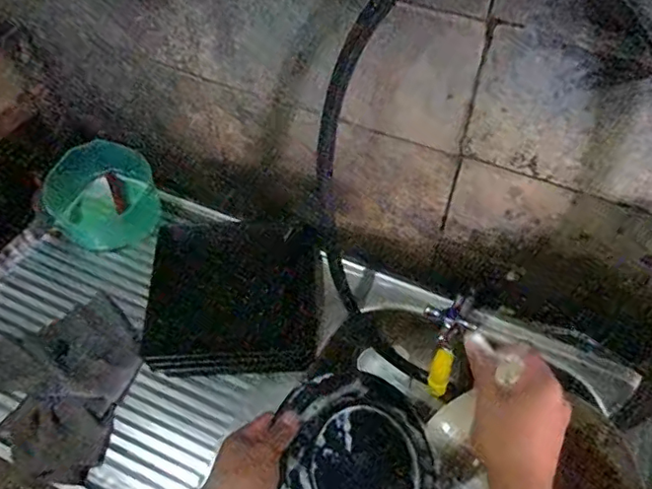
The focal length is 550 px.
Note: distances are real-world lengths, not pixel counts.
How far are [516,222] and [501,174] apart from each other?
0.070 m

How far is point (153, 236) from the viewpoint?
0.772m

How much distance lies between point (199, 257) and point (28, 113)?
0.277 m

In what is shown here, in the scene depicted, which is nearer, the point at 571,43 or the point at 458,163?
the point at 571,43

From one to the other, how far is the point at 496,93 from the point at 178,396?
0.501 meters

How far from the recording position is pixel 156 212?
2.573 feet

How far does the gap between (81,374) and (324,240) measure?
1.087 feet

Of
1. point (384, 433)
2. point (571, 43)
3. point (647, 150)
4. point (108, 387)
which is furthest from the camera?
point (108, 387)

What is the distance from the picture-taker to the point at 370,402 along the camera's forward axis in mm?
602

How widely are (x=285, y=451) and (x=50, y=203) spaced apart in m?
0.486

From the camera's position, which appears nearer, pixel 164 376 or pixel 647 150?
pixel 647 150

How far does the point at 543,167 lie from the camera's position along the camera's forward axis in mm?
516

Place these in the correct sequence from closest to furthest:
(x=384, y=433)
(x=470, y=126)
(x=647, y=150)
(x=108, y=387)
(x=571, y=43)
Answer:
(x=571, y=43) → (x=647, y=150) → (x=470, y=126) → (x=384, y=433) → (x=108, y=387)

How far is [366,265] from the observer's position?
0.738 metres

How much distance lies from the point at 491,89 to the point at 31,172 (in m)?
0.595

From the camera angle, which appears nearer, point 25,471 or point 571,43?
point 571,43

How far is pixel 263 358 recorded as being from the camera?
704 millimetres

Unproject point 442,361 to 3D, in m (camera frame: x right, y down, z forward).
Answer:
(0.143, 0.143, 0.673)

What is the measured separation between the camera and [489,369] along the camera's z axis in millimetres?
483

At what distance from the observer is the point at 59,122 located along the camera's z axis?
28.94 inches

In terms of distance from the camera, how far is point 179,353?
694mm

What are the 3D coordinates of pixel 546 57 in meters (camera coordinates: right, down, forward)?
(0.171, -0.145, 0.425)

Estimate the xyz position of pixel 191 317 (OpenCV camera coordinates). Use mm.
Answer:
(-168, 92, 703)
